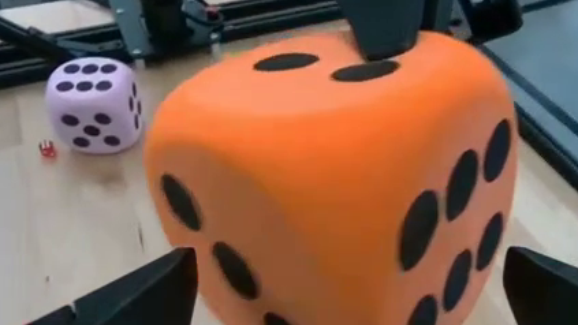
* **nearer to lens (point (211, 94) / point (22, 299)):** point (211, 94)
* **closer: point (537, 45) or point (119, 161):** point (119, 161)
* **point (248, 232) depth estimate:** 9.9cm
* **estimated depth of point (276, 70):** 12.1cm
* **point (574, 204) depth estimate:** 49.9cm
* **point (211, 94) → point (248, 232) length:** 3.5cm
